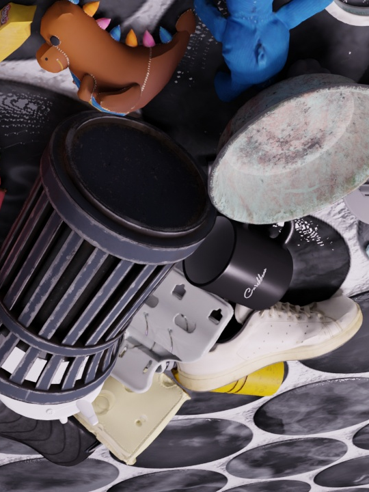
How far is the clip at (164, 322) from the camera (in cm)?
69.0
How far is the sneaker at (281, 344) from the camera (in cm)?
76.9
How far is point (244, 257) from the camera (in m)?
0.607
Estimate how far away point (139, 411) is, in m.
0.769
